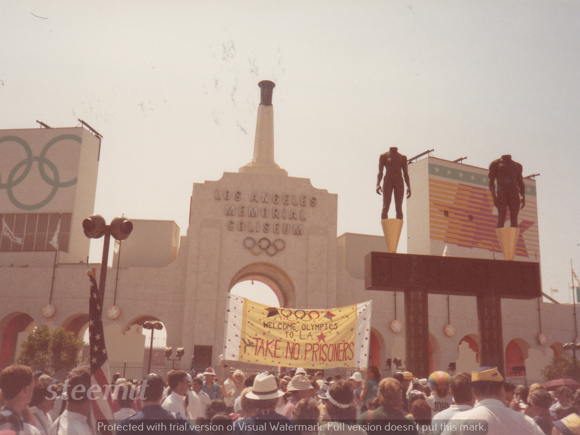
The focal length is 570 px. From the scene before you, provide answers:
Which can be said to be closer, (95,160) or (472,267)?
(472,267)

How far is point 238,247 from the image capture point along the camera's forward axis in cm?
3498

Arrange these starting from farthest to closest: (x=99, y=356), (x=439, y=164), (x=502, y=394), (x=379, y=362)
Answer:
(x=439, y=164) → (x=379, y=362) → (x=99, y=356) → (x=502, y=394)

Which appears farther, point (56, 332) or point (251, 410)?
point (56, 332)

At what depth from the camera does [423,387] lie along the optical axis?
359 inches

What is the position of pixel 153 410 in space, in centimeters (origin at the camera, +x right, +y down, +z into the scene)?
(-124, 175, 518)

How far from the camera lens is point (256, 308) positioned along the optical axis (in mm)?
12244

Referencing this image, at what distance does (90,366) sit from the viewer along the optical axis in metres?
6.41

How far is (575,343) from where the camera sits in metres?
40.6

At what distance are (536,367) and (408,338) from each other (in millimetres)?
29720

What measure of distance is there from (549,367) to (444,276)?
2897 centimetres

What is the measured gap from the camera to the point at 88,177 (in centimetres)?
4380

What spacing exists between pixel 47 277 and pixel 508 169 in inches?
1164

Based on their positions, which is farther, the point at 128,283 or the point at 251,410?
the point at 128,283

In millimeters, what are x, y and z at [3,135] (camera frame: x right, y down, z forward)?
(-21645, -6189, 43102)

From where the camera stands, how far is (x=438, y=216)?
51.7m

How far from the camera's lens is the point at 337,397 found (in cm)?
556

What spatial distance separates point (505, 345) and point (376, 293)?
450 inches

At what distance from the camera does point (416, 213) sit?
173 ft

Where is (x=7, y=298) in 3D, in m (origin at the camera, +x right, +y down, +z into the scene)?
(-17.35, 4.96, 34.99)

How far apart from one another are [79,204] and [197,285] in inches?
532

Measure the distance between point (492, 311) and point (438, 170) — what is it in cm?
4114

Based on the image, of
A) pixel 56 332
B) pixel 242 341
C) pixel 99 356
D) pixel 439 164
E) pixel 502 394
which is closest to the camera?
pixel 502 394
